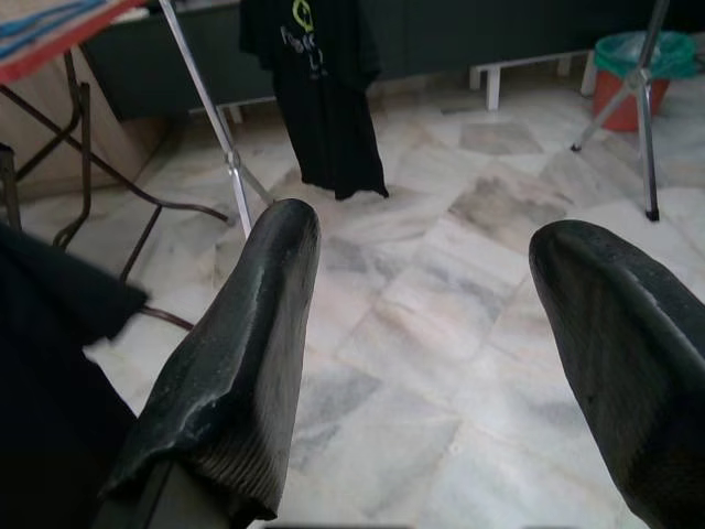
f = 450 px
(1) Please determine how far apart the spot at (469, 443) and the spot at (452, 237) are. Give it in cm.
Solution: approx. 52.3 cm
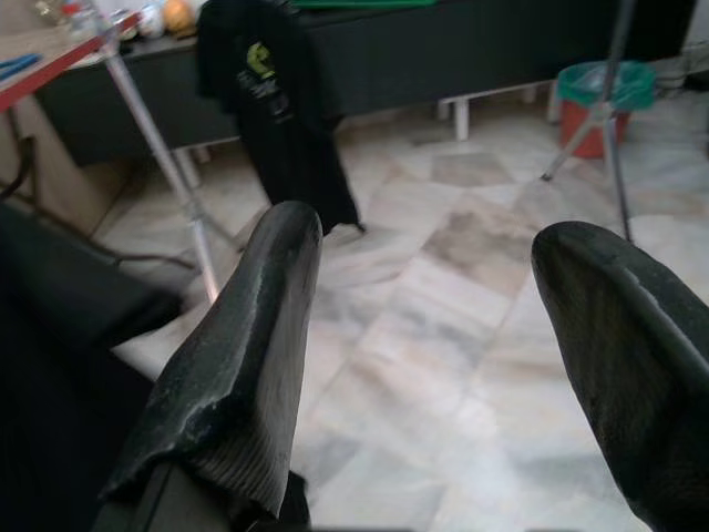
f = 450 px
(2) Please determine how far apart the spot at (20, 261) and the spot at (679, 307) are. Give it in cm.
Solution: approx. 34.9 cm
